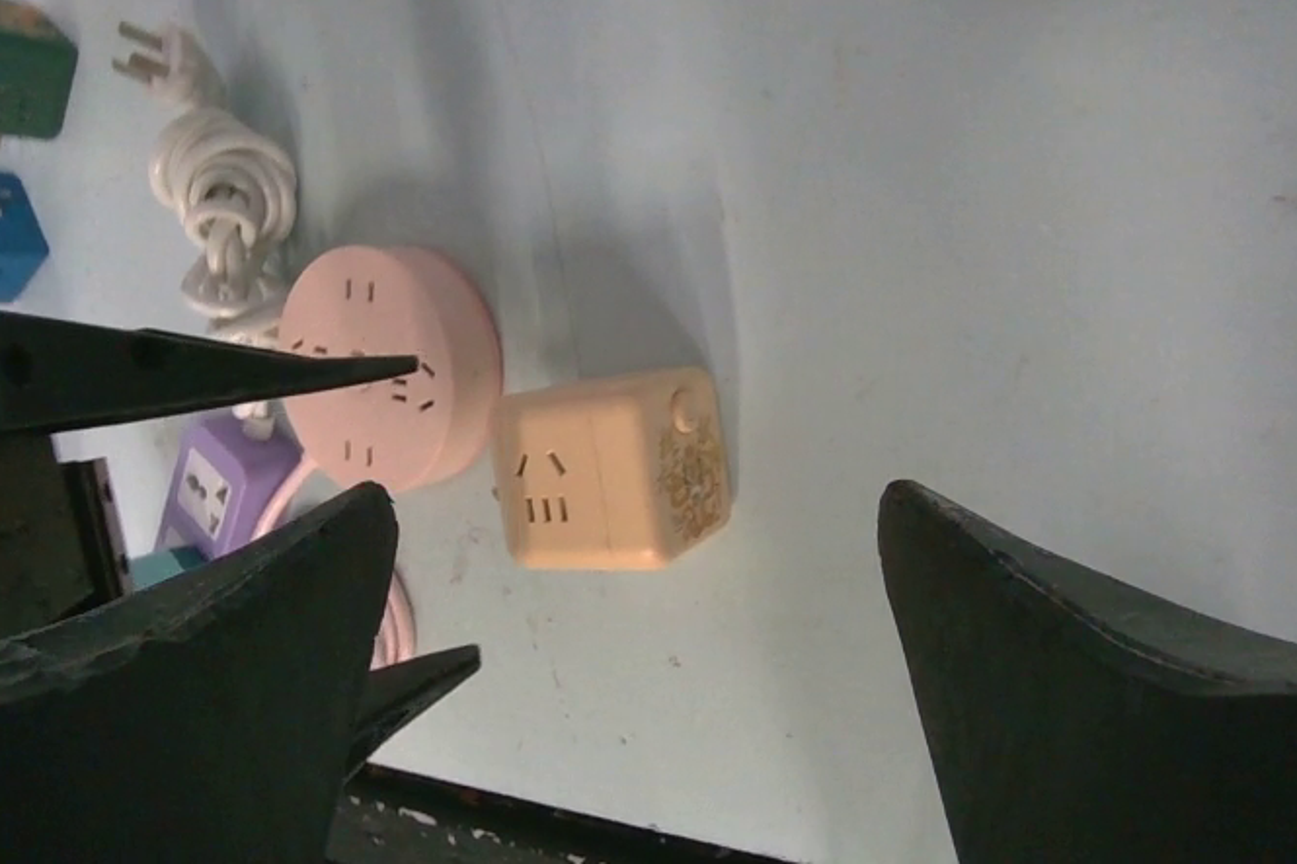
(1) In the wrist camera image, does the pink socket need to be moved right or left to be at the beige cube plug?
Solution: right
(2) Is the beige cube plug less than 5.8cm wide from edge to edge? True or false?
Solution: False
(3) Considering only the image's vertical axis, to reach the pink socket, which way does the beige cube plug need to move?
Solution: up
